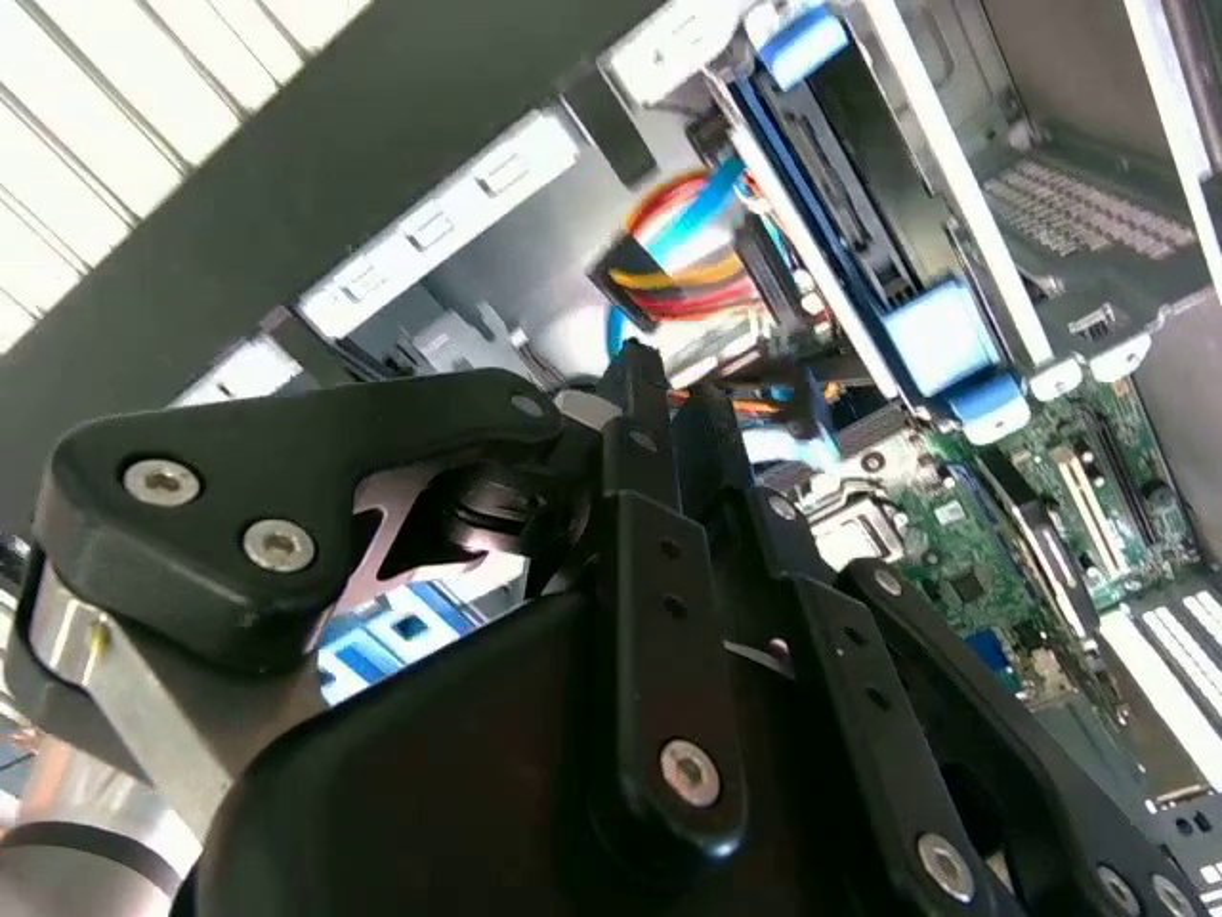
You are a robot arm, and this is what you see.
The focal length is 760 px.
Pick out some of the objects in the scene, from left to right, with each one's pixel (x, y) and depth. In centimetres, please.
- multicolored cable bundle: [720, 283]; 17.1 cm
- green circuit board: [963, 547]; 40.8 cm

